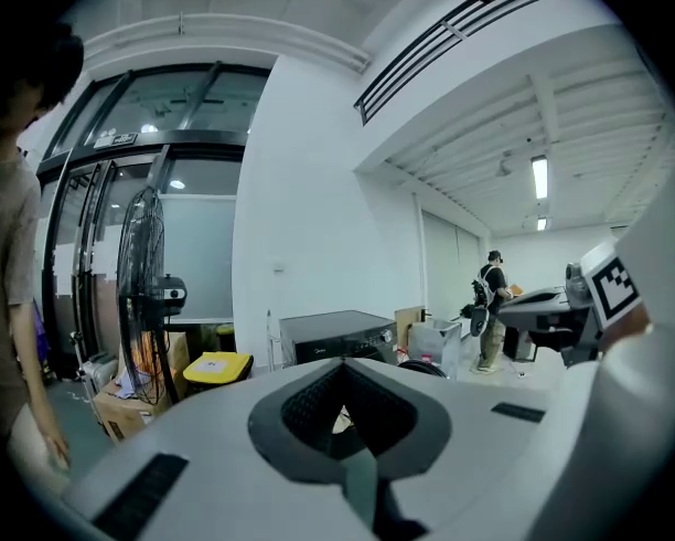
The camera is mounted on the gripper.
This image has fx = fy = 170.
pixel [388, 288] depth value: 1.92 m
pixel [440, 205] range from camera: 2.68 m
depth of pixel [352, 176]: 1.78 m
